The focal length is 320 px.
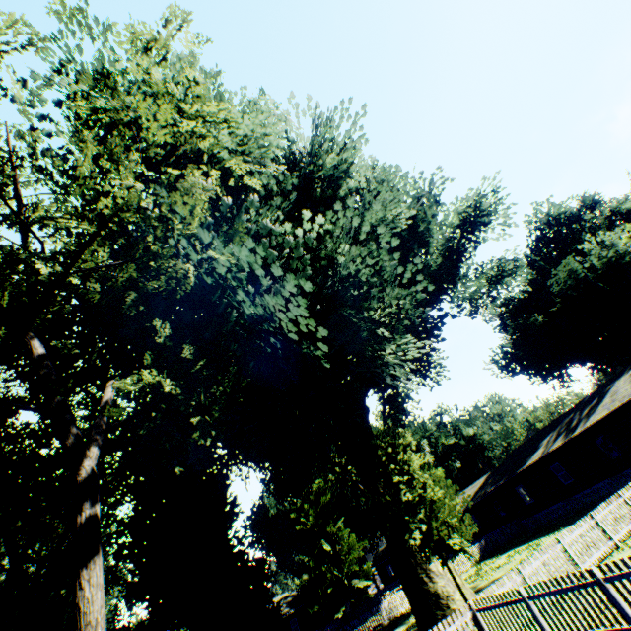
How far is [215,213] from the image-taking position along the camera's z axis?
15125 millimetres

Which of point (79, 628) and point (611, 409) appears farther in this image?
point (611, 409)

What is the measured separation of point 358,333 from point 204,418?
11.7 metres

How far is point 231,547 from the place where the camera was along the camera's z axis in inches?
890

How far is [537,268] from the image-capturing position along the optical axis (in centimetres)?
4184

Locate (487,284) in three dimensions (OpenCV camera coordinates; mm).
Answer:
(16462, -2972, 30188)

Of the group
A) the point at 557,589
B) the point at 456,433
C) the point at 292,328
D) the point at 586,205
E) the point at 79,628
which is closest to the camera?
the point at 79,628

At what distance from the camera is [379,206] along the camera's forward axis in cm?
1571

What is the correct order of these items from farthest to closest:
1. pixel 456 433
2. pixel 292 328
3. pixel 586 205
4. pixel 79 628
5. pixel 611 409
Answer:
pixel 456 433 → pixel 586 205 → pixel 611 409 → pixel 292 328 → pixel 79 628

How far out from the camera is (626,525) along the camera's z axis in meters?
13.4

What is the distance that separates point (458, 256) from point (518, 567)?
23.0 metres

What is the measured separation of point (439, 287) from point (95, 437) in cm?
2671

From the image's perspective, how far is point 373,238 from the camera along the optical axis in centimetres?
2312

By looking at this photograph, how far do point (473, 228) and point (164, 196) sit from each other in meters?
27.6

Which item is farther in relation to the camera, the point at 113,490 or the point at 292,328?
the point at 113,490

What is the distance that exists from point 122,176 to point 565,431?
3576 centimetres

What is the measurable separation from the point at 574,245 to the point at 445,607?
1842 inches

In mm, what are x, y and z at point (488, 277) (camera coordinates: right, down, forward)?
(15785, -3463, 28781)

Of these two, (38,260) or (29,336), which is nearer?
(38,260)

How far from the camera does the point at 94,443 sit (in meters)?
7.64

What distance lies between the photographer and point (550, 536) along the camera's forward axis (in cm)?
2312

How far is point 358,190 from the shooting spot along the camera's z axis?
96.5 feet

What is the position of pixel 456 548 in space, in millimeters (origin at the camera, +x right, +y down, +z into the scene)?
(5917, 9752, 13195)
